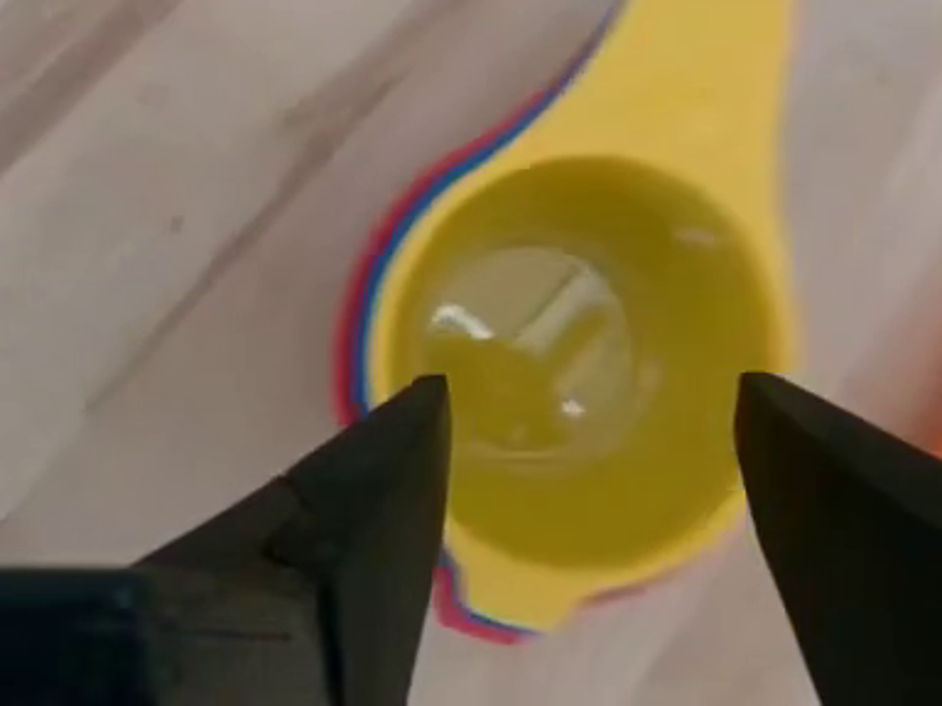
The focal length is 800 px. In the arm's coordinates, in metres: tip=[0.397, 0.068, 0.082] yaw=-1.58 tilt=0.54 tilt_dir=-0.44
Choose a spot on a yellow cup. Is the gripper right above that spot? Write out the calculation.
Yellow cup: pixel (572, 275)
Going straight down, the gripper lands at: (486, 392)
Gap right in the picture ≈ 0.021 m
Gap up in the picture ≈ 0.026 m
Picture right, in the arm's axes = (cos(yaw), sin(yaw)) = (cos(-1.58), sin(-1.58)) = (-0.009, -1.000)
Picture up, in the arm's axes = (-sin(yaw), cos(yaw)) = (1.000, -0.009)
Move = gap right × picture right + gap up × picture up = 0.021 × (-0.009, -1.000) + 0.026 × (1.000, -0.009) = (0.026, -0.021) m
Goal = tip + move = (0.397, 0.068) + (0.026, -0.021) = (0.423, 0.047) m
Distance to move = √(0.026² + (-0.021)²) = 0.033 m
Lined up (within 0.02 m)? 0.033 ≥ 0.02, so no
